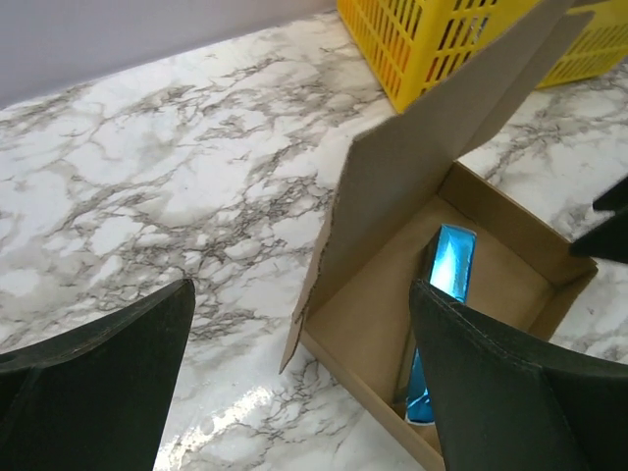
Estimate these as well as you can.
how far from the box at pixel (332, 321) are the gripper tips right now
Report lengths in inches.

10.3

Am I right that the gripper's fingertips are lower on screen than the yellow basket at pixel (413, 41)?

yes

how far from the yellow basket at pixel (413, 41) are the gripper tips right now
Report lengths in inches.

15.5

